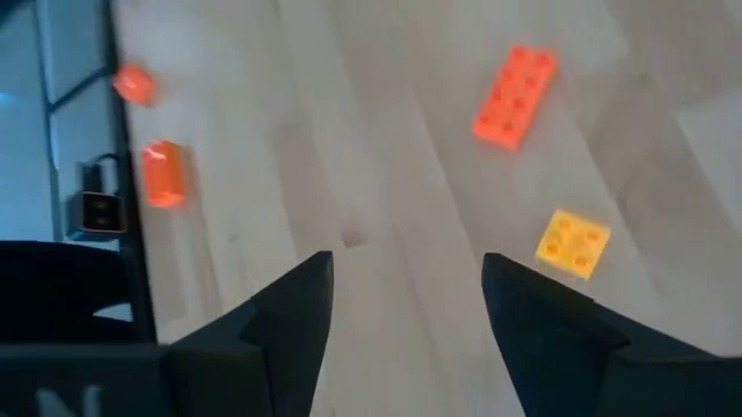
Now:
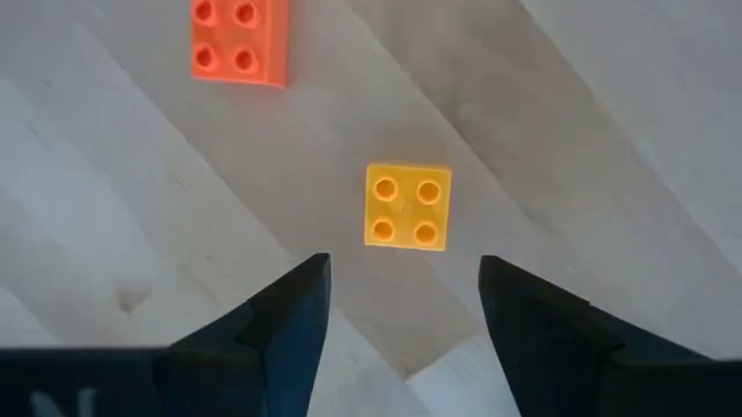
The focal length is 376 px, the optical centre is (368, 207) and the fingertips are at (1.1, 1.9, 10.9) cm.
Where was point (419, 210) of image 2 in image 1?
[581, 245]
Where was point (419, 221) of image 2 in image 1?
[579, 252]
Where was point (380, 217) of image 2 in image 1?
[554, 241]
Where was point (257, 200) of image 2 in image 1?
[468, 209]
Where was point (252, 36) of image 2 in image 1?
[516, 117]
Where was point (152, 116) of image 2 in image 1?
[426, 142]
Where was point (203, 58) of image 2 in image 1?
[484, 120]
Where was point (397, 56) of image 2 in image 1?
[595, 155]
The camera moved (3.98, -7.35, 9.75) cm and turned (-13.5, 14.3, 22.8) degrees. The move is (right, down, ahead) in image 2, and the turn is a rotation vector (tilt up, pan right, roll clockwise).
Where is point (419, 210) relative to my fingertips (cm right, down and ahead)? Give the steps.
In image 1: (581, 245)
Lens distortion: small
With the camera's turn undone = (581, 245) rotated by (13.5, -14.3, -22.8) degrees = (457, 96)
Shift in y = 96 - 210 = -114 px
Pixels from centre = 96 - 207 = -111 px
Depth = (focal length * move down - pixels from centre * move ahead) / shift = (376 * (-7.35) - (-111) * 9.75) / (-114) = (-2763.6 - (-1082.25)) / (-114) = -1681.35 / (-114) = 14.7 cm
Right of the camera = (x - centre x) * depth / focal length = (419 - 368) * 14.7 / 376 = 2.0 cm
Down from the camera = (y - centre y) * depth / focal length = (210 - 207) * 14.7 / 376 = 0.1 cm
Offset = (right, down, depth) - fingertips = (2.0, 0.1, 14.7) - (1.1, 1.9, 10.9) = (0.9, -1.8, 3.8) cm
Would closing now pinch that exact spot? no
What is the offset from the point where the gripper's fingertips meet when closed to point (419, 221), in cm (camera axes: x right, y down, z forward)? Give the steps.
In image 1: (579, 252)
Lens distortion: small
With the camera's turn undone = (579, 252) rotated by (13.5, -14.3, -22.8) degrees = (458, 103)
Shift in y = 103 - 221 = -118 px
Pixels from centre = 103 - 207 = -104 px
Depth = (focal length * move down - pixels from centre * move ahead) / shift = (376 * (-7.35) - (-104) * 9.75) / (-118) = (-2763.6 - (-1014)) / (-118) = -1749.6 / (-118) = 14.8 cm
Right of the camera = (x - centre x) * depth / focal length = (419 - 368) * 14.8 / 376 = 2.0 cm
Down from the camera = (y - centre y) * depth / focal length = (221 - 207) * 14.8 / 376 = 0.6 cm
Offset = (right, down, depth) - fingertips = (2.0, 0.6, 14.8) - (1.1, 1.9, 10.9) = (0.9, -1.3, 3.9) cm
Would closing now pinch that exact spot? no
